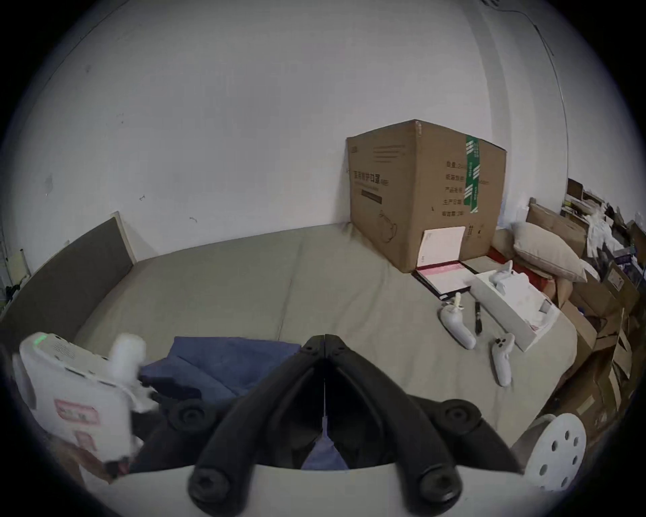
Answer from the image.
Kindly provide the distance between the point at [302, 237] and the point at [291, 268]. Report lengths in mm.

approx. 310mm

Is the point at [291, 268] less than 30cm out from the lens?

no

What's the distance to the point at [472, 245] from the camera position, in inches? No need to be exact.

approx. 25in

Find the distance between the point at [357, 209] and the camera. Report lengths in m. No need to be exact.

approx. 0.97m

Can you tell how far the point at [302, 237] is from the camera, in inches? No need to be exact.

approx. 38in

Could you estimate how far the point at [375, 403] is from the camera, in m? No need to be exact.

approx. 0.05m

